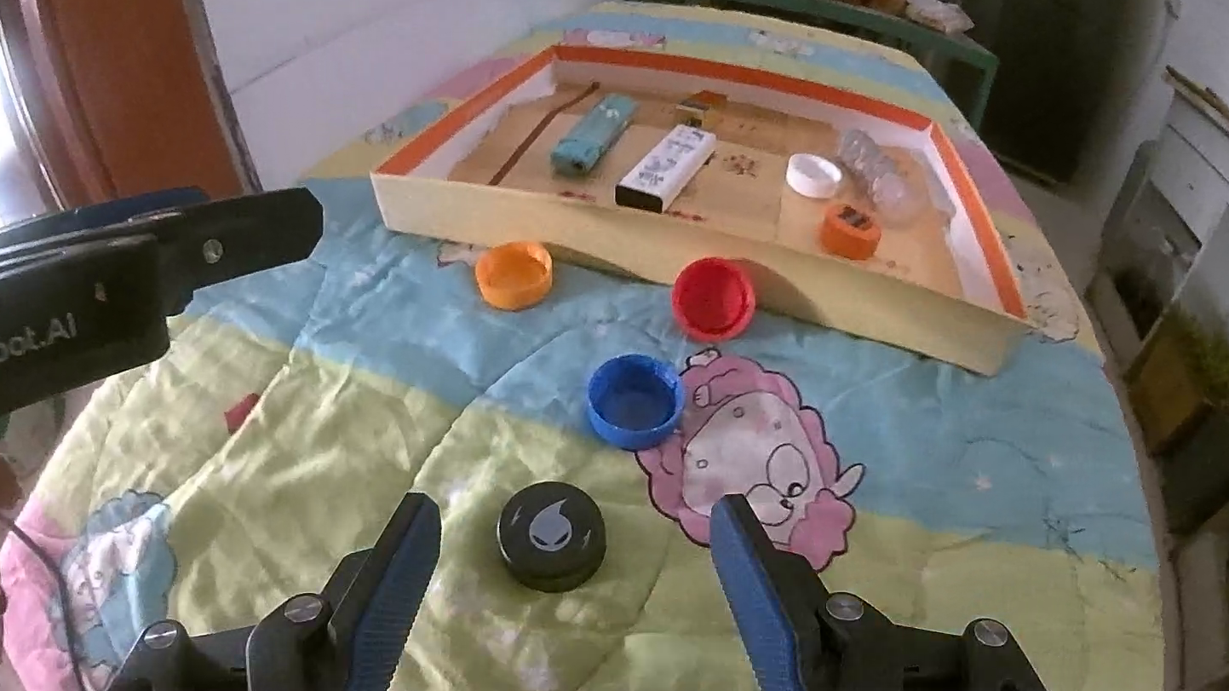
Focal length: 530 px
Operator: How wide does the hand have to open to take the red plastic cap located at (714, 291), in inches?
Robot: 1.2 inches, roughly.
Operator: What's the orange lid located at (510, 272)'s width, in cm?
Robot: 3.0 centimetres wide.
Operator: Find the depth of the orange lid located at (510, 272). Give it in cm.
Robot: Somewhere near 21.2 centimetres.
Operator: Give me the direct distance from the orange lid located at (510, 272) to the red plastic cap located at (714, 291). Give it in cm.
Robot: Around 8.2 centimetres.
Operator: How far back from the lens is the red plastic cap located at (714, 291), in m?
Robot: Somewhere near 0.190 metres.
